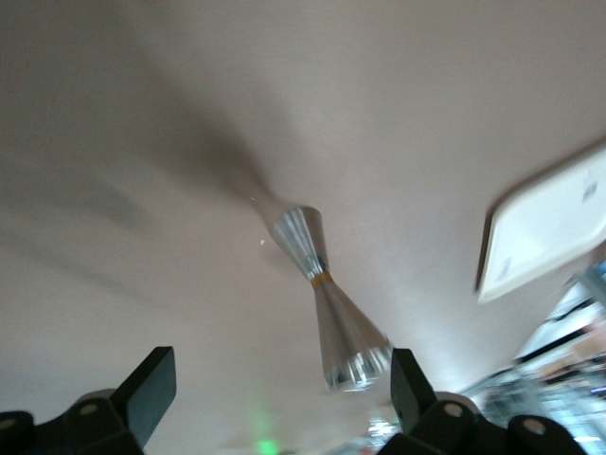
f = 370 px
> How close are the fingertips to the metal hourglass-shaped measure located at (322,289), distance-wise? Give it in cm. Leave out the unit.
7.4
